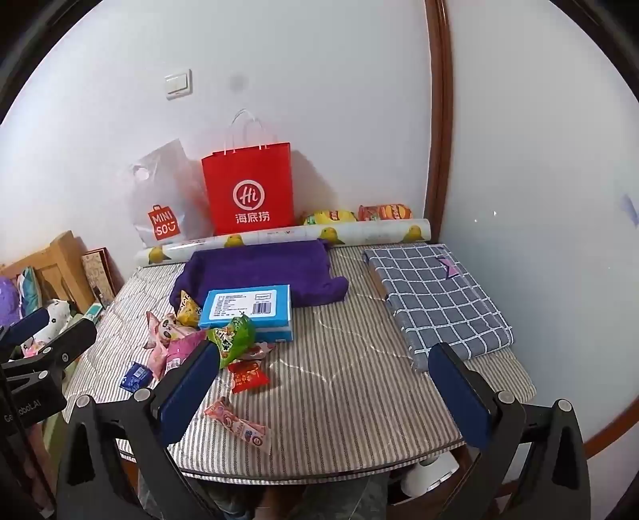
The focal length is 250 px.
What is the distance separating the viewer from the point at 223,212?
614 mm

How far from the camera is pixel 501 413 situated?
5.5 cm

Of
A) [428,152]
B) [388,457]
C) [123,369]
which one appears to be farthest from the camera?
[428,152]

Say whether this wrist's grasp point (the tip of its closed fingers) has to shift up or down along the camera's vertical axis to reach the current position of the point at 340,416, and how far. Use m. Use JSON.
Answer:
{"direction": "down", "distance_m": 0.159}

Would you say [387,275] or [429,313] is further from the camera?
[387,275]

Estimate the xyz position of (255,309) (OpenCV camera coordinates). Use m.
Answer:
(-0.112, 0.061, 0.386)

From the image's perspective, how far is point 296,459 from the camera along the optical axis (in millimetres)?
240

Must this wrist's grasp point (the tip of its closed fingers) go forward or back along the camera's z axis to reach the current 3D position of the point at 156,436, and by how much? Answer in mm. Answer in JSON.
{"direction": "back", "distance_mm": 81}

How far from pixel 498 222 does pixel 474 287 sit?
0.659ft

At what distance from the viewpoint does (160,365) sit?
31.4 cm

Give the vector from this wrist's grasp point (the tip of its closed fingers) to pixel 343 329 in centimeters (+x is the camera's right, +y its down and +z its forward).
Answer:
(3.2, 6.5, 29.9)

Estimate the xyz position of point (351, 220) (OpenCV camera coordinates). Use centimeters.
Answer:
(8.0, -15.4, 71.8)

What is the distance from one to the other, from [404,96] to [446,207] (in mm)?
393

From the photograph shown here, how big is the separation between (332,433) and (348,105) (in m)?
0.769

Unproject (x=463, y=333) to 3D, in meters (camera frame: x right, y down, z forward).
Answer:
(0.244, 0.107, 0.373)

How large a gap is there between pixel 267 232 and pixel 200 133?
37.9 cm

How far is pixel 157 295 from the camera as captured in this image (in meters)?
0.502

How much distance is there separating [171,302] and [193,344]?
0.528ft

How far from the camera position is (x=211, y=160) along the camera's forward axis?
525 mm

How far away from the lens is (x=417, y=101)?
23.54 inches

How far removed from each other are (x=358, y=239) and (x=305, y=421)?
476 millimetres

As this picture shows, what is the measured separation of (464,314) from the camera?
0.409 metres

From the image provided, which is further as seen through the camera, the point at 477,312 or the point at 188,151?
the point at 188,151

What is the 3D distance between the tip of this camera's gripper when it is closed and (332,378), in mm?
248

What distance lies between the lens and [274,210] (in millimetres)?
628

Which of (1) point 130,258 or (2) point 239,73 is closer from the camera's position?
(2) point 239,73

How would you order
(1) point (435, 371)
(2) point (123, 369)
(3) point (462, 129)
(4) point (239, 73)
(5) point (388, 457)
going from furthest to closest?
(3) point (462, 129), (4) point (239, 73), (2) point (123, 369), (5) point (388, 457), (1) point (435, 371)
